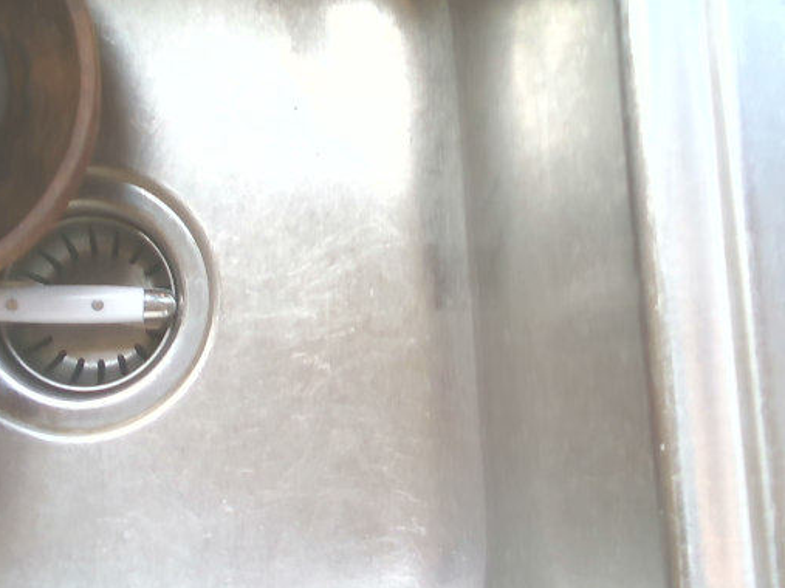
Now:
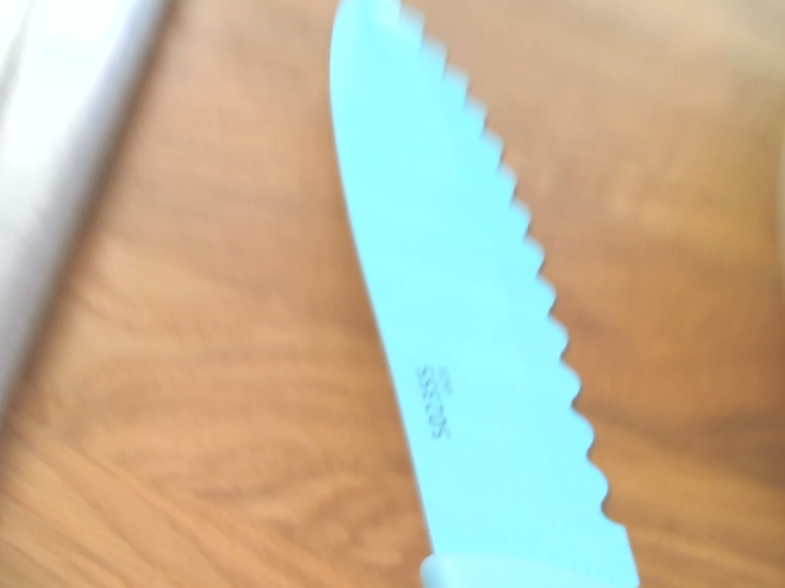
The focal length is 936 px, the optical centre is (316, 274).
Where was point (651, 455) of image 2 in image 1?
out of view
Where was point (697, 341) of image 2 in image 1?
out of view
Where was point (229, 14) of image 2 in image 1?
out of view
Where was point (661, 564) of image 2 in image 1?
out of view
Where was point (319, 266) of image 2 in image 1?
out of view
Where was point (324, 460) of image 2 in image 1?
out of view
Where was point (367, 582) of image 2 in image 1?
out of view
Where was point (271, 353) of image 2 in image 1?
out of view
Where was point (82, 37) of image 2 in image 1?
out of view
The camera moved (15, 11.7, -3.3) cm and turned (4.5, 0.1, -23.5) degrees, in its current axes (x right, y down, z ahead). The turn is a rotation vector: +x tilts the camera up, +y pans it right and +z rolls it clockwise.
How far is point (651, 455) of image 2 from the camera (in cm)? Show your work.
Same point in image 1: out of view, so can't triangulate
Depth by eye ≈ 22.3 cm
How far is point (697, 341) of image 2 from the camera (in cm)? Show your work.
Same point in image 1: out of view, so can't triangulate
Depth by eye ≈ 22.6 cm
